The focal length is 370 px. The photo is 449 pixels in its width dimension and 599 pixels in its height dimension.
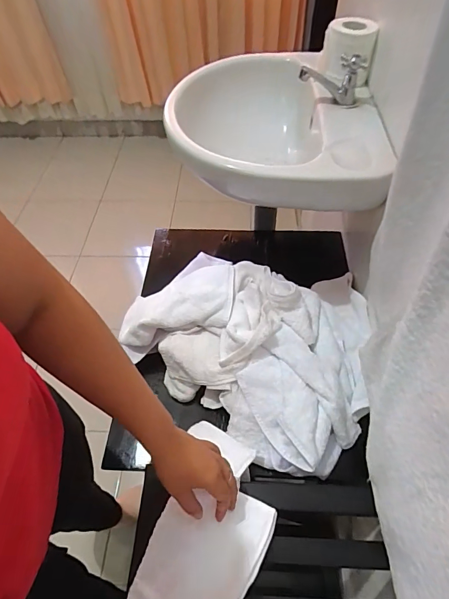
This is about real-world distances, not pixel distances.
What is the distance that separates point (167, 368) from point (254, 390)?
0.556 ft

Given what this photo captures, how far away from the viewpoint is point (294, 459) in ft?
1.980

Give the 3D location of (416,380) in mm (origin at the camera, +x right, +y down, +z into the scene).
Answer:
(217, 92, 419)

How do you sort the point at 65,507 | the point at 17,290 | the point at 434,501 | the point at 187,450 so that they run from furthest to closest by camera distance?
1. the point at 65,507
2. the point at 187,450
3. the point at 434,501
4. the point at 17,290

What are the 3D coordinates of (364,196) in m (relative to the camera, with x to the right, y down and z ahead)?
(0.239, -0.176, 0.633)

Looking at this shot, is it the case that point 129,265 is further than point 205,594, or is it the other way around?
point 129,265

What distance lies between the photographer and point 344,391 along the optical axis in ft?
2.224

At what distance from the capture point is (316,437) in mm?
602

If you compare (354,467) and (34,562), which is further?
(354,467)

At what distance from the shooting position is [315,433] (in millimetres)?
592

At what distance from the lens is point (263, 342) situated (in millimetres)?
665

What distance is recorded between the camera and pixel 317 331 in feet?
2.394

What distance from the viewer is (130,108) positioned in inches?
81.14

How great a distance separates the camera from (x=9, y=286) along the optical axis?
320mm

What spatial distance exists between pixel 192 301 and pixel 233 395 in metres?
0.185

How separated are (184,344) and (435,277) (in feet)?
1.429

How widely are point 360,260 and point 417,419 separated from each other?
2.058 ft

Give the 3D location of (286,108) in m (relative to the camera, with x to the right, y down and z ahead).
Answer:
(0.131, -0.402, 0.777)

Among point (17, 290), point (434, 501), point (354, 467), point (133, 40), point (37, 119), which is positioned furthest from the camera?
point (37, 119)

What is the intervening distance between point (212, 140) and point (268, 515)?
79.2cm

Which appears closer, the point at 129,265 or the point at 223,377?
the point at 223,377

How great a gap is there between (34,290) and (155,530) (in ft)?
1.234

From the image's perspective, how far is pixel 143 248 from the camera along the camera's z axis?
2.142 metres
